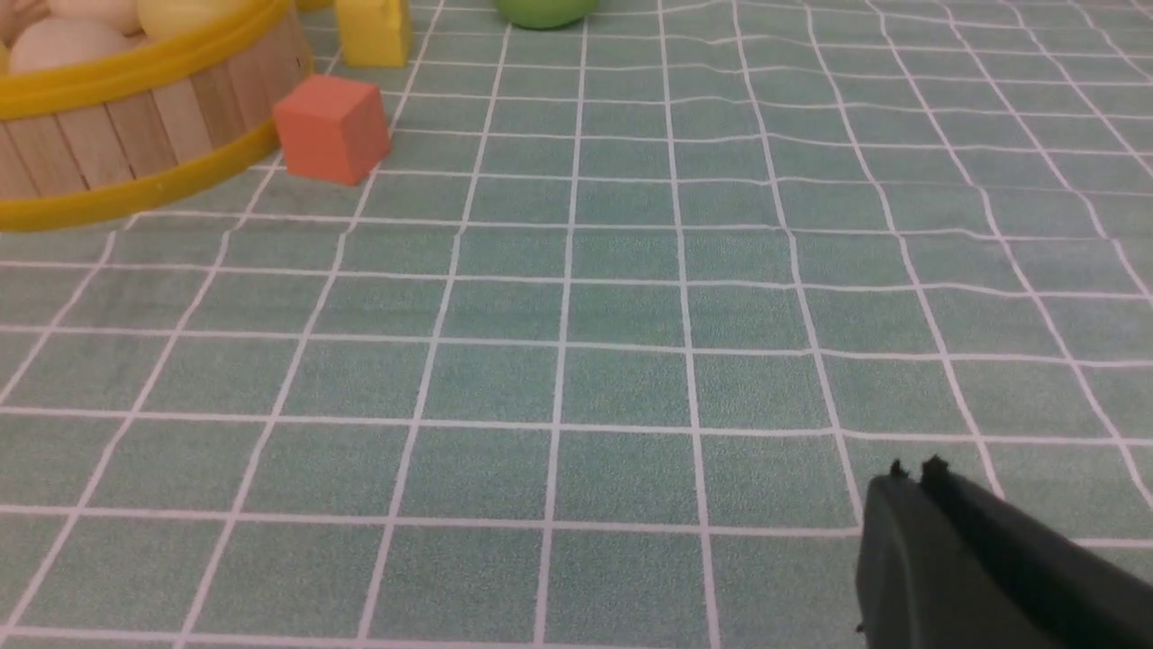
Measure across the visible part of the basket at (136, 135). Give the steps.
Actual size ≈ 7.0 cm
Edges: (134, 49), (169, 201)
Apparent size = √((169 − 134)² + (201 − 49)²) = 156 px
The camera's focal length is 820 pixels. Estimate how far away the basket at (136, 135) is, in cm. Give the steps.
Distance = focal length × actual size ÷ apparent size = 820 × 7.0 ÷ 156 = 36.8 cm
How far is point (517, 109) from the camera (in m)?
0.464
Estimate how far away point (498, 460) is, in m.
0.283
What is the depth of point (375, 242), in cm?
38.2
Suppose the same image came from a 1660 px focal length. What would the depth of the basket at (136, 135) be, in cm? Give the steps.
Distance = focal length × actual size ÷ apparent size = 1660 × 7.0 ÷ 156 = 74.5 cm
